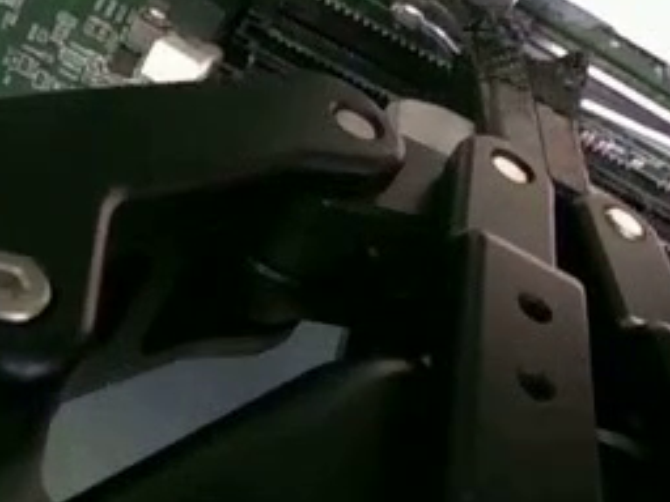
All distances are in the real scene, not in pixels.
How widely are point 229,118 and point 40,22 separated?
7.9 cm

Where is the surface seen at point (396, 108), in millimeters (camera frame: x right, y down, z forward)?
(8, -18, 132)

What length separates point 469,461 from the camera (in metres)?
0.072

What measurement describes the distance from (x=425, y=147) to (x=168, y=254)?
0.040 meters

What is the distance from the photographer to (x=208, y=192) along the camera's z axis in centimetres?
9.5

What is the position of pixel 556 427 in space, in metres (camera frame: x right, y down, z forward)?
(0.017, 0.013, 0.078)

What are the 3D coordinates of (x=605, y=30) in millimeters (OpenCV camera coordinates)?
(41, -33, 152)

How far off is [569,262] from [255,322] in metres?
0.036

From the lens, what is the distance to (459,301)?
9.0 cm

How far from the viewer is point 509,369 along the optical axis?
0.269ft

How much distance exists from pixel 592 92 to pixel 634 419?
0.259 feet

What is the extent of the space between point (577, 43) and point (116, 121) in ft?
0.278

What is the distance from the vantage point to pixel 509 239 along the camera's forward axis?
103 mm

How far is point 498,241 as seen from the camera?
99 millimetres

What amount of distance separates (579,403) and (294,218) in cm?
3.6

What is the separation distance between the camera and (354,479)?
0.077m

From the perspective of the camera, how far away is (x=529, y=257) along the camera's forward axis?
0.326 feet

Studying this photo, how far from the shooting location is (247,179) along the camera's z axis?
0.321ft
